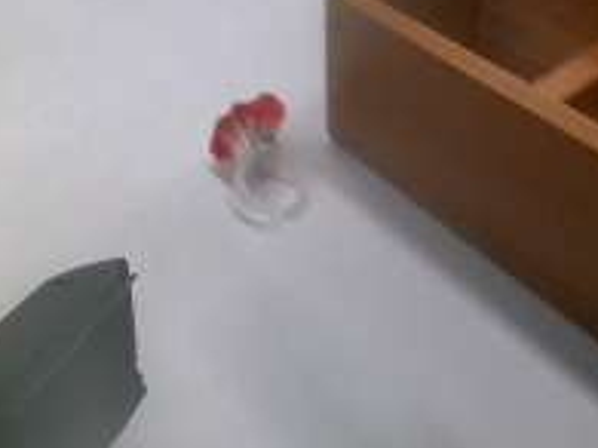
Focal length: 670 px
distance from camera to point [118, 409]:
0.090 m
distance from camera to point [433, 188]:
0.178 m
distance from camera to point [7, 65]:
0.252 m
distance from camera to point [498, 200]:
0.159 m
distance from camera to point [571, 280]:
0.152 m
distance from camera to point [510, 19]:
0.203 m
